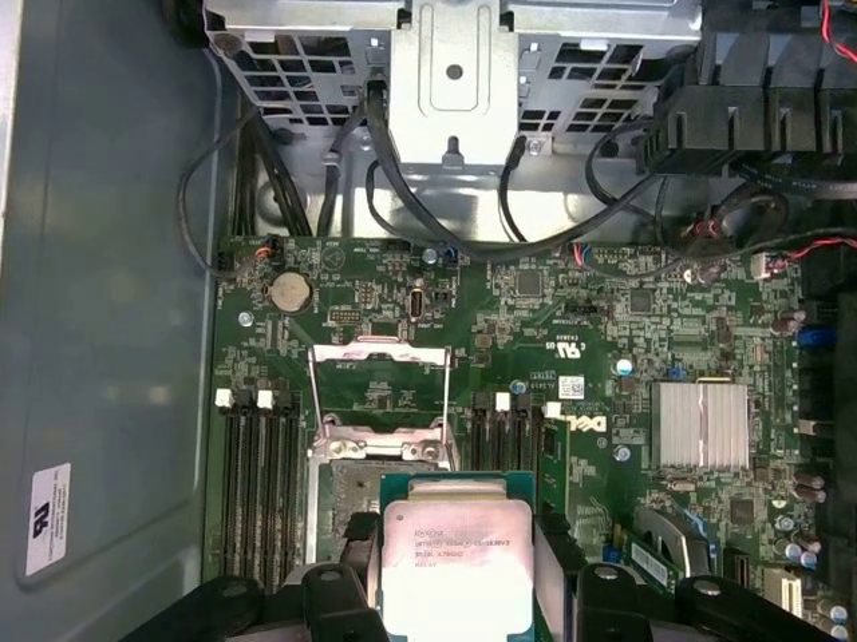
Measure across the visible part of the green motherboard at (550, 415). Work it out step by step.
Physical size ~ 29.3 cm
Opposite edges: (213, 411), (796, 418)
Size in the image = sqrt((796 - 213)**2 + (418 - 411)**2) = 583 px
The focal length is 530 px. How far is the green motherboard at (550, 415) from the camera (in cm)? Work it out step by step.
Distance = focal length * physical size / size in the image = 530 * 29.3 / 583 = 26.6 cm
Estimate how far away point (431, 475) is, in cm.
15.7
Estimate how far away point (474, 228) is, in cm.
29.1
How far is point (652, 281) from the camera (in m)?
0.275
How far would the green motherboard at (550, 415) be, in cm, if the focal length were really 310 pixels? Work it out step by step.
Distance = focal length * physical size / size in the image = 310 * 29.3 / 583 = 15.6 cm
